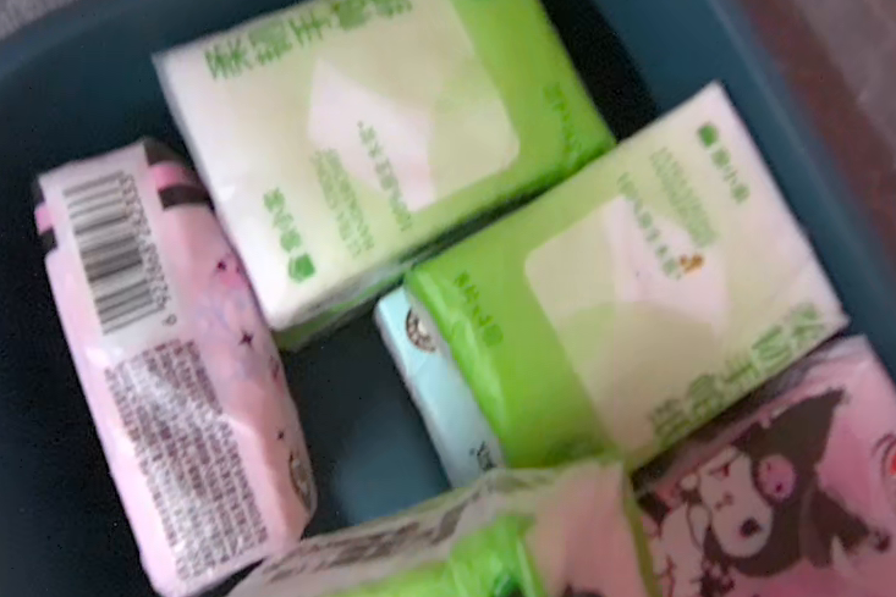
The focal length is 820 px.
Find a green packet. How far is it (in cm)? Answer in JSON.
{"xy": [615, 313], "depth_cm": 15.4}
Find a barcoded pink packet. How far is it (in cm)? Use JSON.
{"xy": [159, 313], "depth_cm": 14.3}
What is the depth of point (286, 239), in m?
0.15
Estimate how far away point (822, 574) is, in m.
0.15
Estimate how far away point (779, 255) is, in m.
0.16
